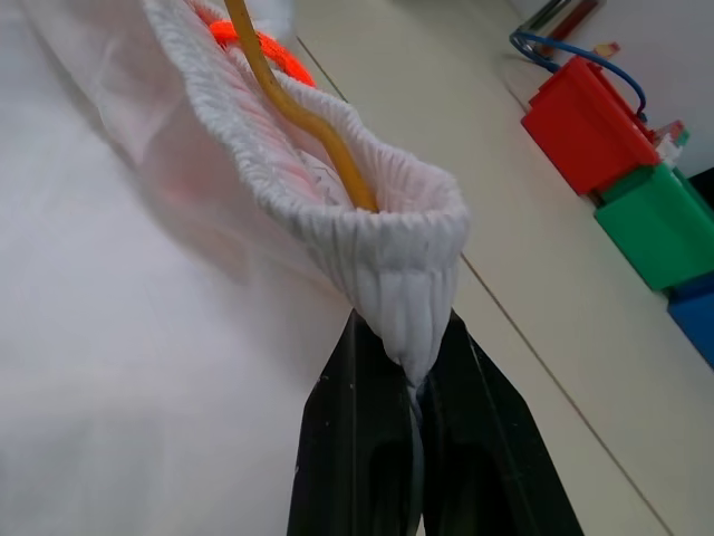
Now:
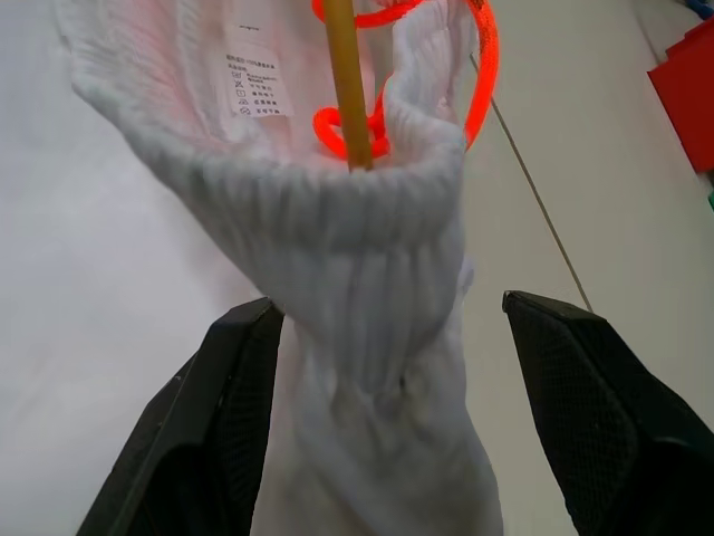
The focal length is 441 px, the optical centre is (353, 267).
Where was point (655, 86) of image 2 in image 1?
[528, 131]
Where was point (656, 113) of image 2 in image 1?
[534, 152]
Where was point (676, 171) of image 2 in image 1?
[562, 197]
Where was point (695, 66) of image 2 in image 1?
[553, 112]
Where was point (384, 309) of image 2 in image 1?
moved
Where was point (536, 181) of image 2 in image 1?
hidden
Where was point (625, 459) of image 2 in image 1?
on the gripper
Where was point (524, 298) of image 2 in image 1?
on the gripper
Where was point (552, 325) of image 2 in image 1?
on the gripper
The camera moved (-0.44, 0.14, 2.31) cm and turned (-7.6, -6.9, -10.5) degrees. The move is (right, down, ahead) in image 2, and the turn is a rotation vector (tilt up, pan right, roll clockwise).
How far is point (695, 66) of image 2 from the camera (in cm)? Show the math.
Match in image 1: (553, 112)
Lens distortion: small
Corrected for the turn = (553, 112) rotated by (7.6, 6.9, 10.5) degrees = (669, 79)
Parallax in x = 669 - 695 = -26 px
Pixels from centre = 669 - 353 = 316 px
Depth = (focal length · move right - pixels from centre · move ahead) / parallax = (441 · (-0.44) - 316 · 2.31) / (-26) = (-194.04 - 729.96) / (-26) = -924 / (-26) = 35.5 cm
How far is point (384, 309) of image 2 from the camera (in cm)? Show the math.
Match in image 1: it moved, so can't triangulate
Depth ≈ 6.5 cm
